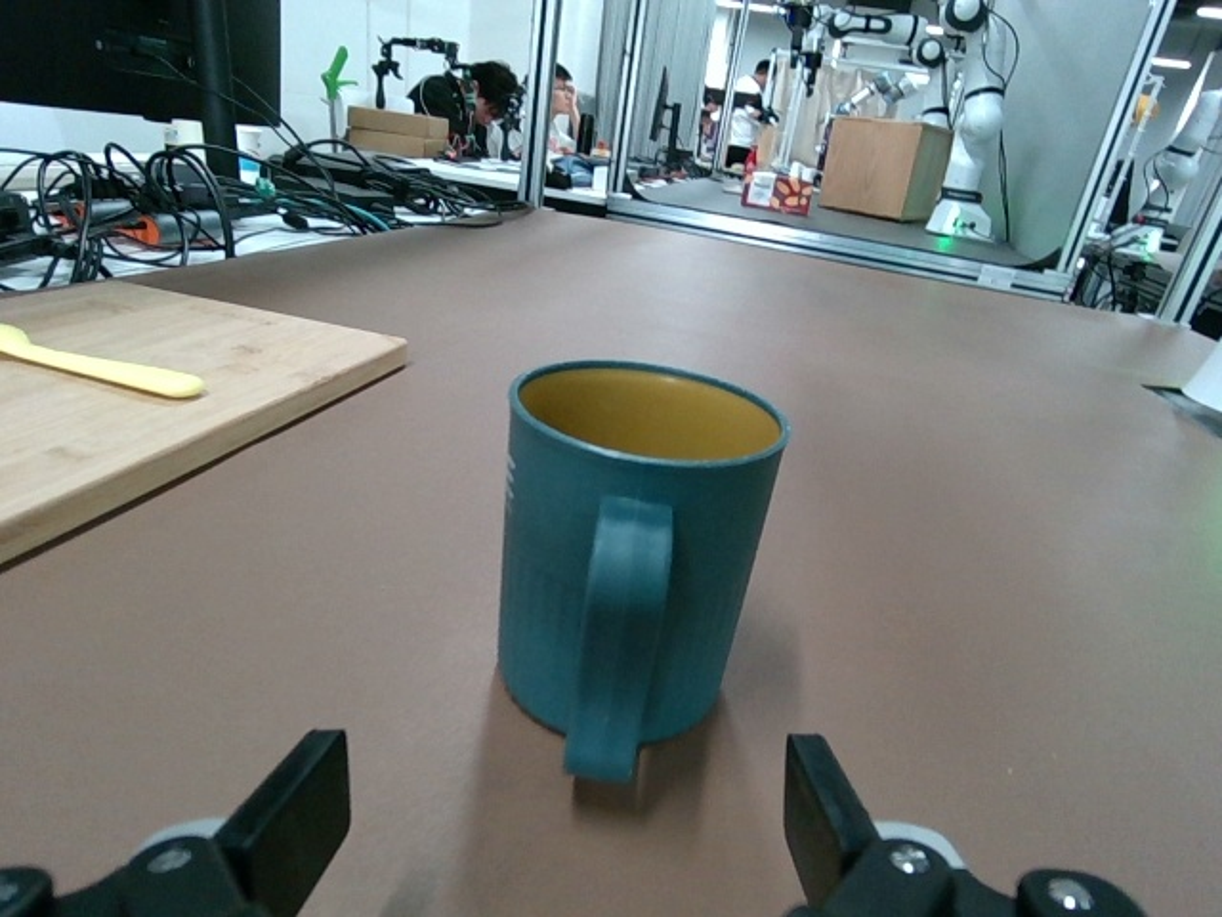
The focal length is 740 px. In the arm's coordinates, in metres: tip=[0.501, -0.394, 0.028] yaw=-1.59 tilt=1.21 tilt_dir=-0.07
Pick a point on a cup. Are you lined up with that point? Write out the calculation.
Cup: at (638, 554)
Where the gripper would land if it went straight down: (555, 864)
Error right in the image ≈ 0.011 m
Error up in the image ≈ 0.023 m
Image right, in the arm's axes = (cos(yaw), sin(yaw)) = (cos(-1.59), sin(-1.59)) = (-0.019, -1.000)
Image up, in the arm's axes = (-sin(yaw), cos(yaw)) = (1.000, -0.019)
Move = error right × image right + error up × image up = 0.011 × (-0.019, -1.000) + 0.023 × (1.000, -0.019) = (0.023, -0.011) m
Goal = tip + move = (0.501, -0.394) + (0.023, -0.011) = (0.524, -0.405) m
Distance to move = √(0.023² + (-0.011)²) = 0.025 m
Lined up (within 0.02 m)? 0.025 ≥ 0.02, so no
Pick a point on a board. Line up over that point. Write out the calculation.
Board: at (210, 425)
Where the gripper would land if it went straight down: (555, 864)
Error right in the image ≈ -0.177 m
Error up in the image ≈ 0.198 m
Image right, in the arm's axes = (cos(yaw), sin(yaw)) = (cos(-1.59), sin(-1.59)) = (-0.019, -1.000)
Image up, in the arm's axes = (-sin(yaw), cos(yaw)) = (1.000, -0.019)
Move = error right × image right + error up × image up = -0.177 × (-0.019, -1.000) + 0.198 × (1.000, -0.019) = (0.201, 0.173) m
Goal = tip + move = (0.501, -0.394) + (0.201, 0.173) = (0.702, -0.221) m
Distance to move = √(0.201² + 0.173²) = 0.265 m
Lined up before moving (within 0.02 m)? 0.265 ≥ 0.02, so no
